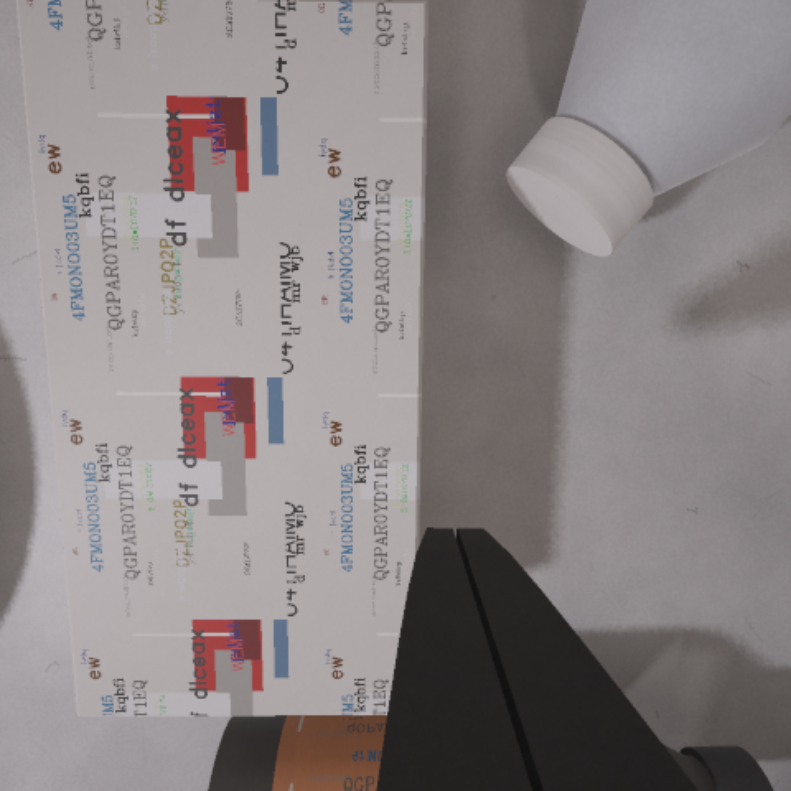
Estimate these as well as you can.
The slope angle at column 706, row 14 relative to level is 29 deg.
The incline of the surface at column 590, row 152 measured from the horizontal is 18 deg.
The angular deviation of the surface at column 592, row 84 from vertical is 34 deg.
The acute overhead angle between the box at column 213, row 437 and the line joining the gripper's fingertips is 90 deg.
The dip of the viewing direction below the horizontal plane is 81 deg.
